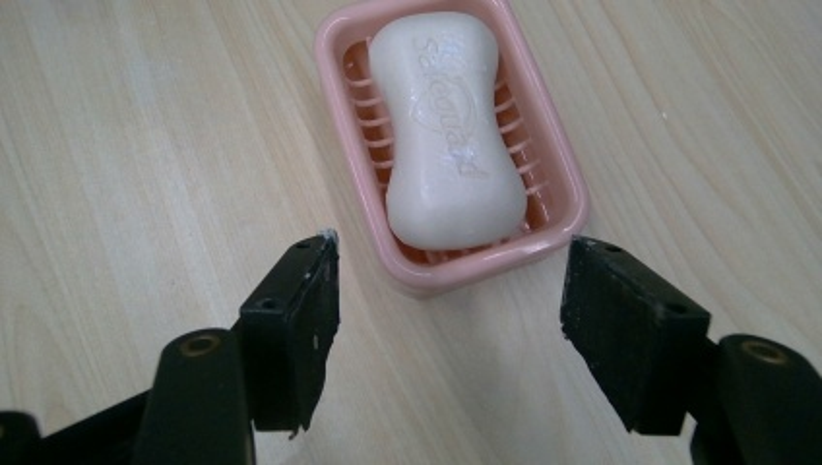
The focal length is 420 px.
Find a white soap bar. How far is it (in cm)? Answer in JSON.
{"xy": [454, 198], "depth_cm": 14.5}
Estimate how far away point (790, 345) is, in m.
0.19
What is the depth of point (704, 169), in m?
0.20
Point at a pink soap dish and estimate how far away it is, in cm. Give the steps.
Location: (429, 272)
Edge pixels: (350, 164), (548, 98)
Size in the image = sqrt((548 - 350)**2 + (164 - 98)**2) = 209 px
True size ~ 8.3 cm
Depth = focal length * true size / size in the image = 420 * 8.3 / 209 = 16.7 cm
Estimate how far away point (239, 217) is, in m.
0.19
